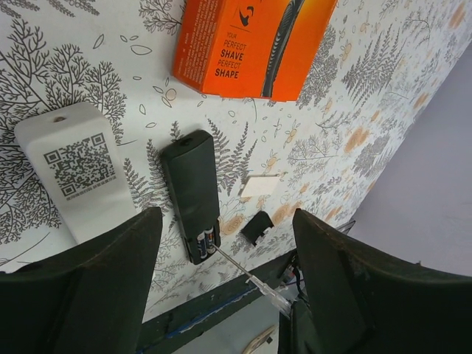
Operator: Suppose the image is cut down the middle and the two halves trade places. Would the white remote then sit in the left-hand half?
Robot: No.
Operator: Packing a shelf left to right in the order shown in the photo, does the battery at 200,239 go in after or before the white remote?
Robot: After.
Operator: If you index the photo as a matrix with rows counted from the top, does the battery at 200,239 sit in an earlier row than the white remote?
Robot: No.
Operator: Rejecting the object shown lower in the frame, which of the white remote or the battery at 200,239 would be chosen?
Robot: The white remote.
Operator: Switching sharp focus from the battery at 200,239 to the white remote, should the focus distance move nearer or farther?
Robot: Nearer.
